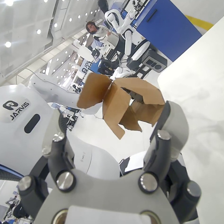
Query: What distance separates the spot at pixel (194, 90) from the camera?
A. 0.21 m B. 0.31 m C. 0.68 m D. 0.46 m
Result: D. 0.46 m
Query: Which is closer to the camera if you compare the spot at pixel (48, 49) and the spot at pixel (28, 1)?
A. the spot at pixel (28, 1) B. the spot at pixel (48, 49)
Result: A. the spot at pixel (28, 1)
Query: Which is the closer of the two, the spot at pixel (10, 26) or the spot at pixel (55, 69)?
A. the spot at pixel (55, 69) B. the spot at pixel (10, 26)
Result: B. the spot at pixel (10, 26)
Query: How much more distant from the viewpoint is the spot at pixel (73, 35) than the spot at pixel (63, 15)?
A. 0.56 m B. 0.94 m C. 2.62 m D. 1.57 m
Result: B. 0.94 m
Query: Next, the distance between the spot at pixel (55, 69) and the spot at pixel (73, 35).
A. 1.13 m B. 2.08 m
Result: B. 2.08 m
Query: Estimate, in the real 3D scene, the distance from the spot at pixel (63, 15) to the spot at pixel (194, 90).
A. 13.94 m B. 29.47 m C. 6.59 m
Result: C. 6.59 m
